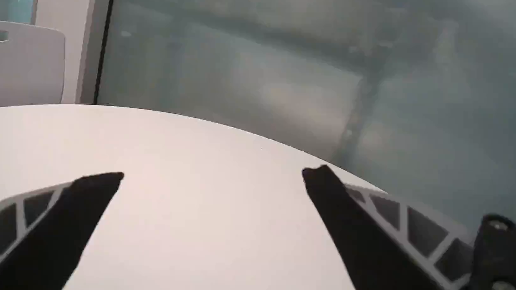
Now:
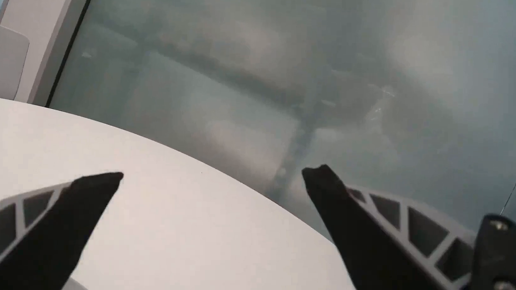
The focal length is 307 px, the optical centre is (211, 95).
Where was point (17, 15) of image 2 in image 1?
[50, 10]
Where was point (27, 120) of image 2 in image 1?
[74, 119]
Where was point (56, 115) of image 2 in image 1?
[103, 107]
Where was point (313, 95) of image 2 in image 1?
[371, 42]
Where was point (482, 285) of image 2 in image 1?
on the gripper
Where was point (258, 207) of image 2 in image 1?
hidden
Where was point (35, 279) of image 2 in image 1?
on the gripper
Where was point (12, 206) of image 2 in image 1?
on the gripper
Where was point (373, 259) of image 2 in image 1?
on the gripper
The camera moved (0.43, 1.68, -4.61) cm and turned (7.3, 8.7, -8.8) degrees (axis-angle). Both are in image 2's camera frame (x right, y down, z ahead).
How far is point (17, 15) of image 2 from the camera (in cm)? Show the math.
In image 1: (50, 10)
Lens distortion: too large to triangulate
Depth by eye ≈ 127.3 cm
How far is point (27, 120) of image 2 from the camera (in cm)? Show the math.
In image 1: (74, 119)
Lens distortion: too large to triangulate
Depth by eye ≈ 51.0 cm
